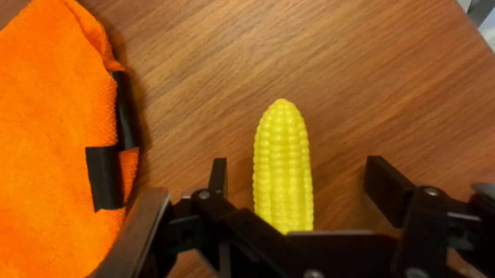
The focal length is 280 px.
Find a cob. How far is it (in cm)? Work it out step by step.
Position in the image: (282, 183)
Edges: (253, 167), (309, 165)
Span in the image = √((309 - 253)² + (167 - 165)²) = 56 px
Real span ≈ 3.1 cm
Distance = focal length · real span / span in the image = 280 · 3.1 / 56 = 15.5 cm
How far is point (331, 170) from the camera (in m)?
0.176
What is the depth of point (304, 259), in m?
0.074
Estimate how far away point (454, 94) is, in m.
0.167
